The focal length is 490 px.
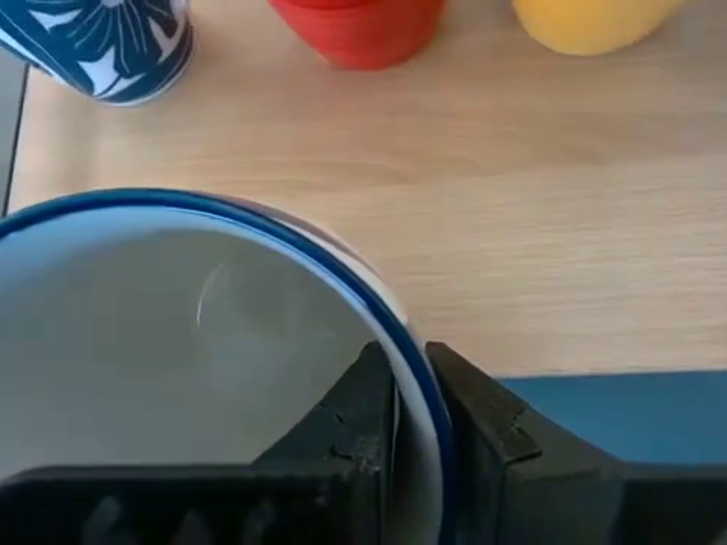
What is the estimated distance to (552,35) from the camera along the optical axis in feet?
0.61

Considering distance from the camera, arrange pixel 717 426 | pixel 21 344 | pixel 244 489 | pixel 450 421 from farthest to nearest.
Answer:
pixel 717 426 > pixel 21 344 > pixel 450 421 > pixel 244 489

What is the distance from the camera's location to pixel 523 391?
175 millimetres

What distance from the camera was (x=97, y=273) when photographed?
0.10m

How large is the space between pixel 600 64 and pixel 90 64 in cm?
20.3

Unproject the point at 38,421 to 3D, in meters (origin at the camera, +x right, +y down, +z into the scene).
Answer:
(-0.073, 0.034, 0.109)

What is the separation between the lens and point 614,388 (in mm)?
170

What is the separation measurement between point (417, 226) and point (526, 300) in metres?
0.05

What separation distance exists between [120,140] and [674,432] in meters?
0.26

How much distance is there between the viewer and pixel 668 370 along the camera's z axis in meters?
0.16

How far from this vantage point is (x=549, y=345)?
0.17 metres

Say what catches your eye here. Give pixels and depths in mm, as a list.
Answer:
- blue-rimmed mug (146, 364): 120 mm

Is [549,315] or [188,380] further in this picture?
[549,315]

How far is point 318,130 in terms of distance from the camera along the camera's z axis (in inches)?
8.36

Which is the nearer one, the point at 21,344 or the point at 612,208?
the point at 21,344

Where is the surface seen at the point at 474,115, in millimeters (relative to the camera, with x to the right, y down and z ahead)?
(45, -63, 199)

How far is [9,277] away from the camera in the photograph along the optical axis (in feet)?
0.32

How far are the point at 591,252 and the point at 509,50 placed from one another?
0.09 meters
